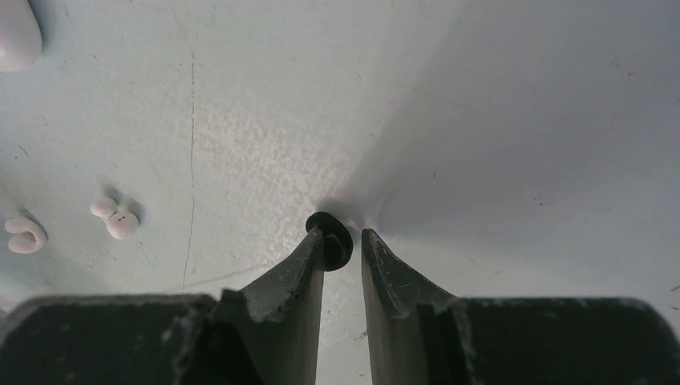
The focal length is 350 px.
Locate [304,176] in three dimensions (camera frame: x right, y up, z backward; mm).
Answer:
(-17, 7, -153)

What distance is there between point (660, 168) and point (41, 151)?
29.7 cm

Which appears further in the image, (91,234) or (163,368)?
(91,234)

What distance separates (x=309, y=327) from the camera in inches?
4.47

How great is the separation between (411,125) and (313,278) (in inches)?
2.58

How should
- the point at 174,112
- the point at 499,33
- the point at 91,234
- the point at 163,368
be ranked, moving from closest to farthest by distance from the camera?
the point at 163,368 < the point at 499,33 < the point at 174,112 < the point at 91,234

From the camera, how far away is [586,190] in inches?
4.66

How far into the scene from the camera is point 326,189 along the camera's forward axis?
0.152 metres

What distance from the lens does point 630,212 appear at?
11.7cm

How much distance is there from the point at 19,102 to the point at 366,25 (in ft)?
0.655

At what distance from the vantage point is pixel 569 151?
0.114m

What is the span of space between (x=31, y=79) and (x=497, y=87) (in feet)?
0.731

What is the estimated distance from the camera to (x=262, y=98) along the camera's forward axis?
0.462 feet

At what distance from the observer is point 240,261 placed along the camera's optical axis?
7.62 inches

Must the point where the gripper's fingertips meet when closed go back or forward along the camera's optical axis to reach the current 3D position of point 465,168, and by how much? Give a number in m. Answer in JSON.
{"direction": "back", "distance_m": 0.021}

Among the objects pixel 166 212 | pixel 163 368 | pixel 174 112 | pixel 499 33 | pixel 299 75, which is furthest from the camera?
pixel 166 212

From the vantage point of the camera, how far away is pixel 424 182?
0.446 ft

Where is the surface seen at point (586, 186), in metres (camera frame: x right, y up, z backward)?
(0.084, 0.002, -0.118)

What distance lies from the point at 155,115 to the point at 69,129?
0.212ft

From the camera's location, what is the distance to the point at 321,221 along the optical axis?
0.154 m

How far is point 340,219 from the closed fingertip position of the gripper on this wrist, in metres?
0.010

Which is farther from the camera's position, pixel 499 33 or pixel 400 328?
pixel 499 33

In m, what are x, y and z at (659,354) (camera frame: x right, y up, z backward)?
(0.029, -0.015, -0.031)

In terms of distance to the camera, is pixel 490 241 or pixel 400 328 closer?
pixel 400 328

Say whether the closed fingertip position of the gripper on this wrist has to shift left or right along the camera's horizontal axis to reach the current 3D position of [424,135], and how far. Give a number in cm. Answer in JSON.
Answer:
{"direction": "right", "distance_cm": 3.1}

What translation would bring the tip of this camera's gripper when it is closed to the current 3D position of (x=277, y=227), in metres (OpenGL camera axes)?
(-0.032, 0.001, -0.022)
